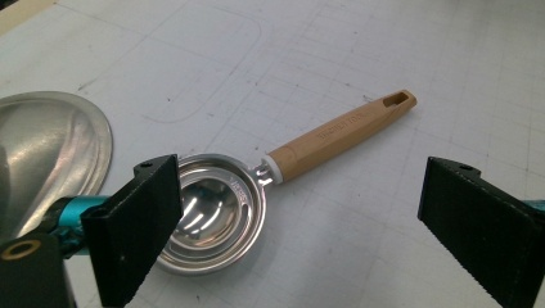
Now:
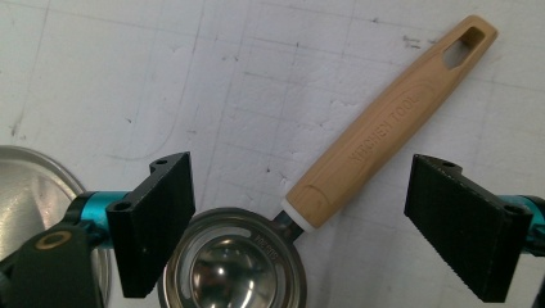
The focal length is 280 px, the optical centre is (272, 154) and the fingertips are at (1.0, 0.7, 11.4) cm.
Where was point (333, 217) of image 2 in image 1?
[296, 183]
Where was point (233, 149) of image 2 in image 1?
[235, 130]
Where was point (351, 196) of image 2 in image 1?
[312, 166]
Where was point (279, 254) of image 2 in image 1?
[248, 197]
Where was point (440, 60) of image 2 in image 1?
[381, 101]
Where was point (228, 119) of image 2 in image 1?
[239, 113]
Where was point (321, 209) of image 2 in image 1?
[290, 161]
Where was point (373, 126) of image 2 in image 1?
[335, 123]
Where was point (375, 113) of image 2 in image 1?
[338, 118]
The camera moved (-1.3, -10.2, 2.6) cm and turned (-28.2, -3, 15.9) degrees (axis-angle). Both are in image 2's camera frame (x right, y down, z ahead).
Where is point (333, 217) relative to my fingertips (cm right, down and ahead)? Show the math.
In image 1: (296, 183)
Lens distortion: small
With the camera's turn undone = (296, 183) rotated by (28.2, 3, -15.9) degrees = (301, 30)
Disparity in y = 30 - 217 = -187 px
Pixels from centre = 30 - 154 = -124 px
Depth = (focal length * move down - pixels from centre * move ahead) / disparity = (280 * (-10.2) - (-124) * 2.6) / (-187) = (-2856 - (-322.4)) / (-187) = -2533.6 / (-187) = 13.5 cm
Right of the camera = (x - centre x) * depth / focal length = (333 - 272) * 13.5 / 280 = 2.9 cm
Down from the camera = (y - centre y) * depth / focal length = (217 - 154) * 13.5 / 280 = 3.0 cm
Offset = (right, down, depth) - fingertips = (2.9, 3.0, 13.5) - (1.0, 0.7, 11.4) = (1.9, 2.3, 2.1) cm
Is that point where the fingertips would close? no
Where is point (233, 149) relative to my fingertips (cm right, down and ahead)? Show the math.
In image 1: (235, 130)
Lens distortion: small
With the camera's turn undone = (235, 130) rotated by (28.2, 3, -15.9) degrees = (217, -14)
Disparity in y = -14 - 149 = -163 px
Pixels from centre = -14 - 154 = -168 px
Depth = (focal length * move down - pixels from centre * move ahead) / disparity = (280 * (-10.2) - (-168) * 2.6) / (-163) = (-2856 - (-436.8)) / (-163) = -2419.2 / (-163) = 14.8 cm
Right of the camera = (x - centre x) * depth / focal length = (233 - 272) * 14.8 / 280 = -2.1 cm
Down from the camera = (y - centre y) * depth / focal length = (149 - 154) * 14.8 / 280 = -0.3 cm
Offset = (right, down, depth) - fingertips = (-2.1, -0.3, 14.8) - (1.0, 0.7, 11.4) = (-3.1, -1.0, 3.4) cm
Is that point where the fingertips would close? no
